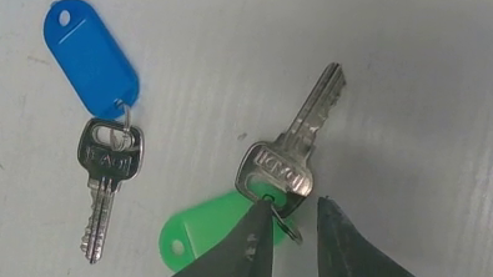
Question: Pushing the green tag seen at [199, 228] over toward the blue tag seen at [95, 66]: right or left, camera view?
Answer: Left

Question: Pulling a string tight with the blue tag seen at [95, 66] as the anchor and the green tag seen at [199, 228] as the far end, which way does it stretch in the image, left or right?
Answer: Right

